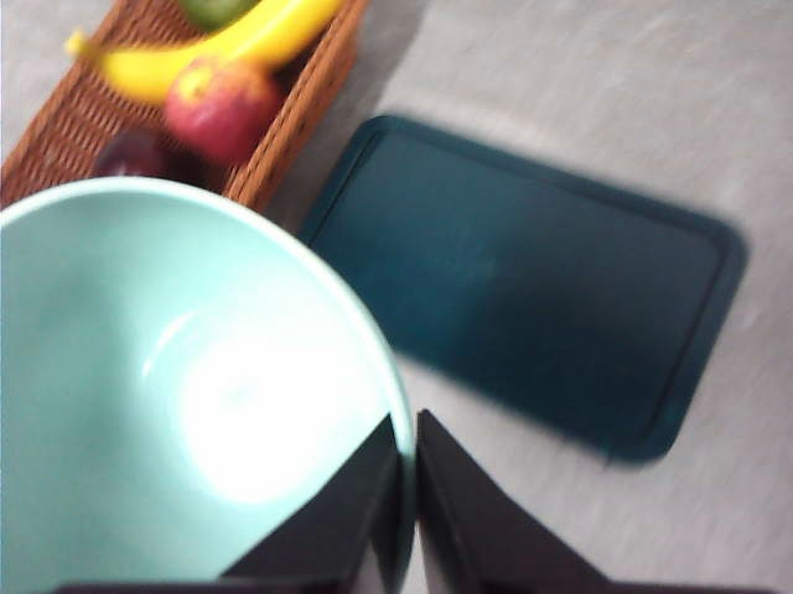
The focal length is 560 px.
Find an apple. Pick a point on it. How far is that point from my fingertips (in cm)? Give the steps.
Where the fingertips would meet: at (410, 429), depth ≈ 12.3 cm
Apple: at (221, 103), depth ≈ 35.6 cm
Forward = object depth − fingertip depth = 35.6 − 12.3 = 23.3 cm
Right of the fingertips ≈ -11.8 cm
Down from the fingertips ≈ -15.2 cm
Total distance = √(forward² + right² + down²) = √(23.3² + (-11.8)² + (-15.2)²) = 30.2 cm
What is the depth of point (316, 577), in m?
0.067
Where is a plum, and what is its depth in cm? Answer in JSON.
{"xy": [129, 152], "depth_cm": 36.5}
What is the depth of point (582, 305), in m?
0.338
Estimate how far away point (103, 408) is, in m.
0.164
